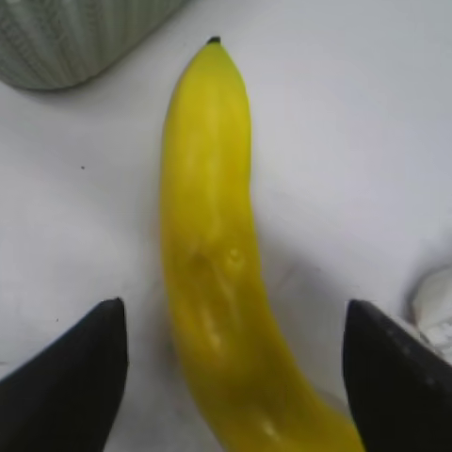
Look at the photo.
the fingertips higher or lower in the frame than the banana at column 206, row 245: lower
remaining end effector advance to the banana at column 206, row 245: 3.4 cm
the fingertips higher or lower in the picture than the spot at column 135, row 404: higher
